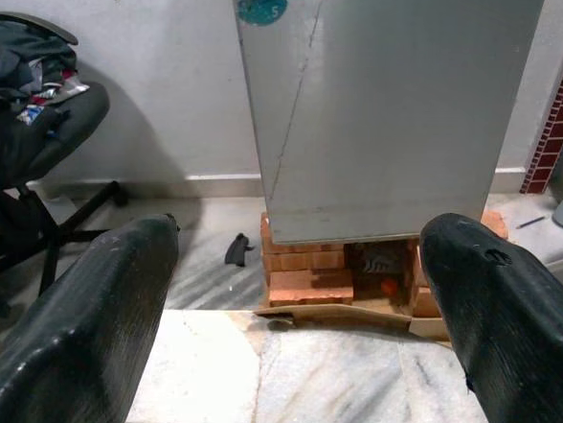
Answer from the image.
Question: Next, the distance between the spot at pixel (293, 14) and the spot at pixel (30, 291). Measure in meters. No need to be exact.
Answer: 1.05 meters

Question: From the viewpoint of this shot, is the spot at pixel (461, 257) under 0.1 meters away? Answer yes or no.
Answer: yes

Question: Which has the larger distance to the camera, the spot at pixel (30, 291) or the spot at pixel (323, 7)?
Answer: the spot at pixel (30, 291)

